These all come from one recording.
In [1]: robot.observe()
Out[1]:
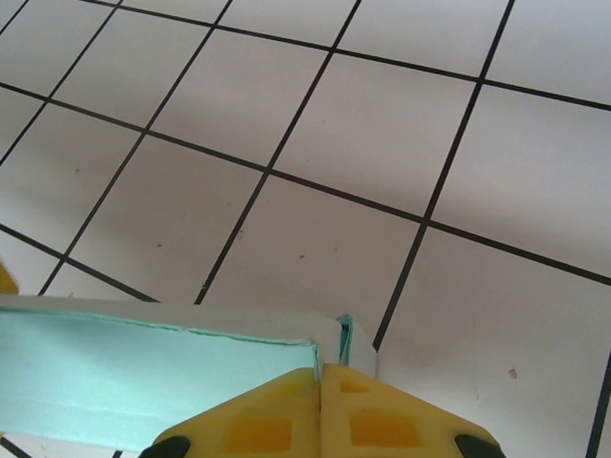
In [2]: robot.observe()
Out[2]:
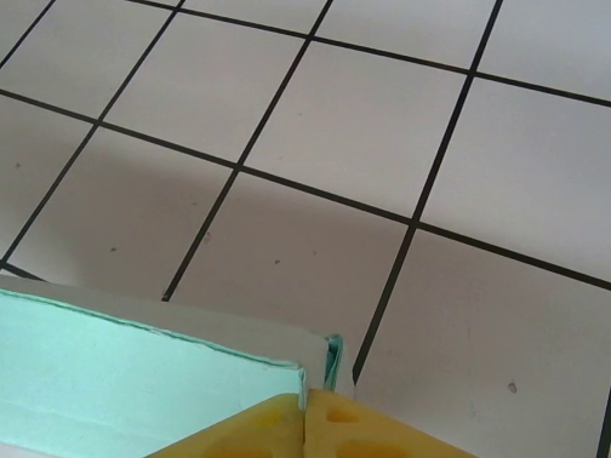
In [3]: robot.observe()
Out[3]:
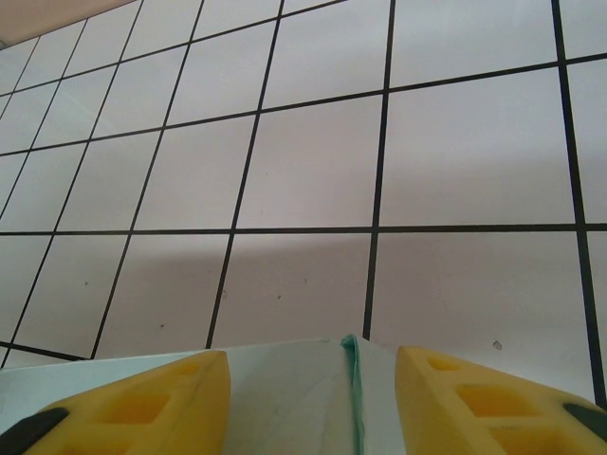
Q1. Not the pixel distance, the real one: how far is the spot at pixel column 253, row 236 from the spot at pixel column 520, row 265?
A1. 15.7 cm.

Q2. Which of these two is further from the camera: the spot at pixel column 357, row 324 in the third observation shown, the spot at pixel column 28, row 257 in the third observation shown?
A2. The spot at pixel column 28, row 257 in the third observation shown.

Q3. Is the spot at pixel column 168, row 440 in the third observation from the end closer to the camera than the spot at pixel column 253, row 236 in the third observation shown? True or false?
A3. True.

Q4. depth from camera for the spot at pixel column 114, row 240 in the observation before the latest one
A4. 25.5 cm.

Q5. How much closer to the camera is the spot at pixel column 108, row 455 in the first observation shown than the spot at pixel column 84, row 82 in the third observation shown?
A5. 20.6 cm.

